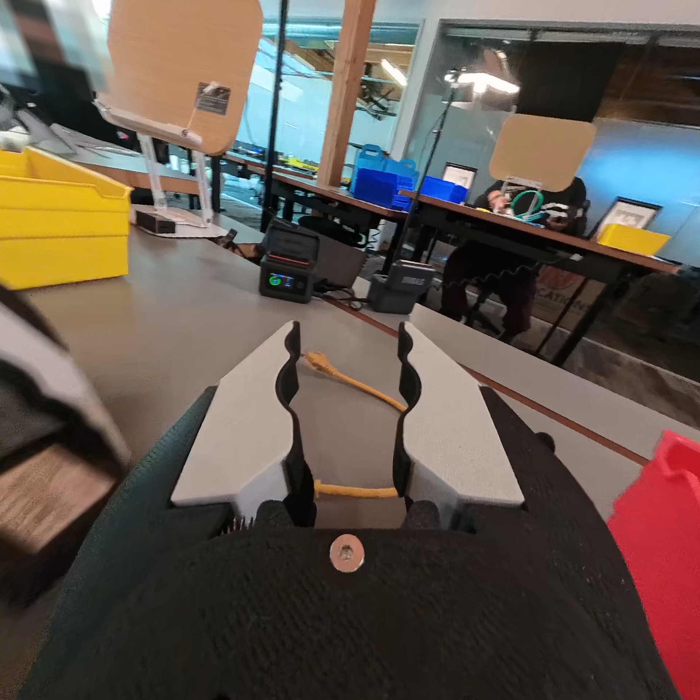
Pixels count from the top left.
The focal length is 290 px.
- Depth-wise, how much farther is the spot at (684, 57) than the spot at (124, 205)?
A. 4.1 m
B. 2.0 m
- B.
- The spot at (580, 214) closer than 3.2 m to the lens?
A. Yes
B. No
- A.
- Of the spot at (699, 673) and the spot at (547, 223), which is a longer way from the camera?
A. the spot at (547, 223)
B. the spot at (699, 673)
- A.
- Find the real distance, not the image one, between the spot at (483, 48) and the spot at (547, 223).
A. 2.7 m
B. 4.8 m
C. 1.6 m
D. 8.3 m
- A.
- Not the pixel distance, the real one: how far is the spot at (699, 673) from the spot at (580, 214)?
A. 2.2 m
B. 1.2 m
- A.
